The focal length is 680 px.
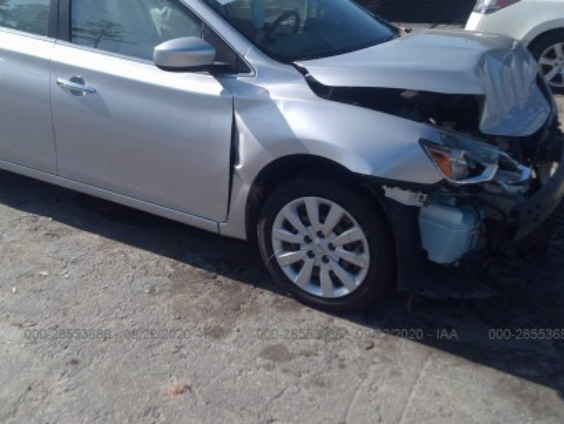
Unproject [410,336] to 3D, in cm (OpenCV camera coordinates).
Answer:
(61, 59, 333)

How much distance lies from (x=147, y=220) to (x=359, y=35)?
1778 millimetres

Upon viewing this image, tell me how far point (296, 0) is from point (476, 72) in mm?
1271

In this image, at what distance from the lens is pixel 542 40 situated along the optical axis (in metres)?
7.23

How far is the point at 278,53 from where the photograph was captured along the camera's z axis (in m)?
3.48

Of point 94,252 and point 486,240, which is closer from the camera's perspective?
point 486,240

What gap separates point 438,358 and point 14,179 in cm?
342

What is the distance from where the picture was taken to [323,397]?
289cm

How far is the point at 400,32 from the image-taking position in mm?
4426

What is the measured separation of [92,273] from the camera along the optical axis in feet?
12.4

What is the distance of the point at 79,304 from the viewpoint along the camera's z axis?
3470 millimetres

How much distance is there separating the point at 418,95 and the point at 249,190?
97 centimetres

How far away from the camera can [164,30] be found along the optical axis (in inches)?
142

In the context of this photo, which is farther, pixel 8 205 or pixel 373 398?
pixel 8 205

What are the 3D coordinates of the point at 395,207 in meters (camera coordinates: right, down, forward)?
(0.51, -0.02, 3.10)

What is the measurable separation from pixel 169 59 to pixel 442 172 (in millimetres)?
1389

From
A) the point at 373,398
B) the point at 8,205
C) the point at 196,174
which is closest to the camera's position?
the point at 373,398

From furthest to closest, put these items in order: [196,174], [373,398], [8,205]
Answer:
[8,205], [196,174], [373,398]

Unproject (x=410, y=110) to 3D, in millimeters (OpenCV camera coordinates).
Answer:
(623, -492, 3321)

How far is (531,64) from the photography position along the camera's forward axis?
4.05 meters

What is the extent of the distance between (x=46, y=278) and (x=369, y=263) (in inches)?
69.7

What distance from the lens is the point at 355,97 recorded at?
323 cm
